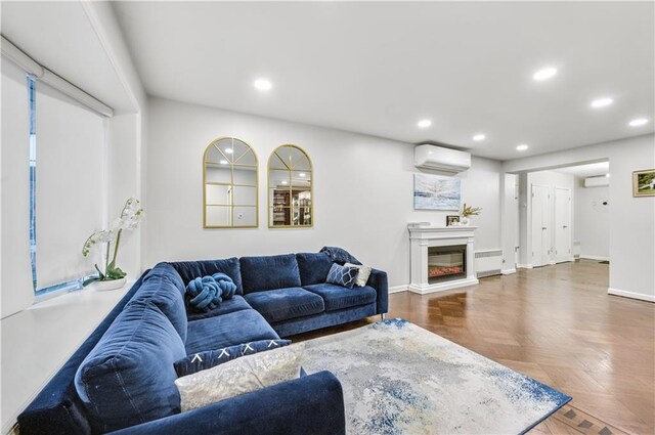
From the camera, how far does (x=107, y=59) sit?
1.58 metres

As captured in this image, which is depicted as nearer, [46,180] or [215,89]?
[46,180]

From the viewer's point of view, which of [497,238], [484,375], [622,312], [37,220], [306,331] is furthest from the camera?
[497,238]

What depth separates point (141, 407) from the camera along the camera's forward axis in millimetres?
823

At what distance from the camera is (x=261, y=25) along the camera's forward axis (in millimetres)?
1834

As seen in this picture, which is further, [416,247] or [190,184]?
[416,247]

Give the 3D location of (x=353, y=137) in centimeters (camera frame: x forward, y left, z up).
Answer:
(417, -41, 124)

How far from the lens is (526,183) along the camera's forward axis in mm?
6793

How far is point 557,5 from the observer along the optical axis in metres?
1.63

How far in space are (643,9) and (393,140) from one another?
3.03 meters

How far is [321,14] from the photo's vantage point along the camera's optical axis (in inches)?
68.1

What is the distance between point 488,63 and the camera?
7.48ft

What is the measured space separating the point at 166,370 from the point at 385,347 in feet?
6.76

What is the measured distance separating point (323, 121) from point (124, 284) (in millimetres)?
2863

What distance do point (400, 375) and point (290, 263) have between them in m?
1.66

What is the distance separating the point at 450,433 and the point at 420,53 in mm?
2614

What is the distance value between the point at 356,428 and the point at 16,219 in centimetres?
209

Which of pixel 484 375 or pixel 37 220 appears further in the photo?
pixel 484 375

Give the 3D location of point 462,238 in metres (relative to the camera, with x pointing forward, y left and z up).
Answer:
(5.14, -2.57, -0.41)

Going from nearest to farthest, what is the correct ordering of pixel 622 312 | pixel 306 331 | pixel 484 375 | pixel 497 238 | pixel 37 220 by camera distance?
pixel 37 220 → pixel 484 375 → pixel 306 331 → pixel 622 312 → pixel 497 238

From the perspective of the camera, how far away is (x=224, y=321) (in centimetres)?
206

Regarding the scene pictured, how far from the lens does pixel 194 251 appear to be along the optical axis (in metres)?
3.08

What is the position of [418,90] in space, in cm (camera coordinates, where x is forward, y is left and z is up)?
(279, -94, 132)
